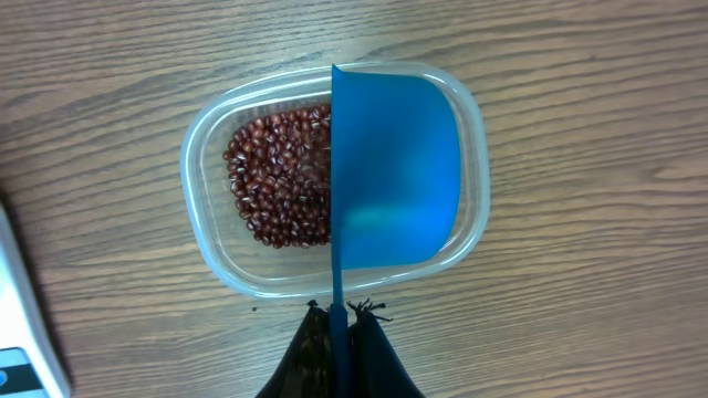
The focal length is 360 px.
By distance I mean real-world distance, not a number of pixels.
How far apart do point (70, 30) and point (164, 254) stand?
16.0 cm

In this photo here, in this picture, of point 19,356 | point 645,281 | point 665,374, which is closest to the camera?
point 19,356

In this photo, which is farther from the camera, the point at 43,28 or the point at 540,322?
the point at 540,322

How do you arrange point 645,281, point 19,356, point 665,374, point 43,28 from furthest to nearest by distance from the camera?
point 665,374, point 645,281, point 19,356, point 43,28

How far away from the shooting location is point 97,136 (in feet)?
0.80

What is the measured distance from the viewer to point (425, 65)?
25.0 cm

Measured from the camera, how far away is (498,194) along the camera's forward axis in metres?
0.28

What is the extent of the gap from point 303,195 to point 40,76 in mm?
190

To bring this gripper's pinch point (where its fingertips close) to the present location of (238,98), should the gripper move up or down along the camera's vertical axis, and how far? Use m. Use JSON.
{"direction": "up", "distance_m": 0.083}

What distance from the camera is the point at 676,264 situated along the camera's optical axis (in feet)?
0.98

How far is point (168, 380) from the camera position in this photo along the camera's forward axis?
0.935 ft

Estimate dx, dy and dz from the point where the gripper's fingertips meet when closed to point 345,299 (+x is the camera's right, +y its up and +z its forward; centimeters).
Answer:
(-0.4, -4.5, 18.7)

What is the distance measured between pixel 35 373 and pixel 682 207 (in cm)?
50.9

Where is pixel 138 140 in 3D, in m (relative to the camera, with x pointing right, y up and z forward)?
(-0.147, 0.039, 0.246)

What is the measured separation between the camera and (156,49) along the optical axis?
0.24 metres

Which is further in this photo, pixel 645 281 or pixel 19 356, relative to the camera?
pixel 645 281

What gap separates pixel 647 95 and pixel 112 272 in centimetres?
42.3

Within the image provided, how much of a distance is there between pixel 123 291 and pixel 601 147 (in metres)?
0.38

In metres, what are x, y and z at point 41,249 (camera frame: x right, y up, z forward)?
(-0.223, -0.037, 0.256)

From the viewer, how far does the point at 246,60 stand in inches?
9.52

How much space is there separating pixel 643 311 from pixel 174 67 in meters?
0.42

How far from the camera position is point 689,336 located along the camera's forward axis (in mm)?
315

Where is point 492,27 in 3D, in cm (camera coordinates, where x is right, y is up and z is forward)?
(10.0, 12.0, 25.0)

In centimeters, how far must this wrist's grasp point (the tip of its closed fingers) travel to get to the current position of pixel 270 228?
15.3

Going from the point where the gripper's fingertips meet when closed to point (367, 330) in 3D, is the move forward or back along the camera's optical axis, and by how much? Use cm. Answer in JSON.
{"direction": "back", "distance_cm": 1.8}

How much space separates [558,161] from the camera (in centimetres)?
27.3

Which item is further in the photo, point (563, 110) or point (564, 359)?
point (564, 359)
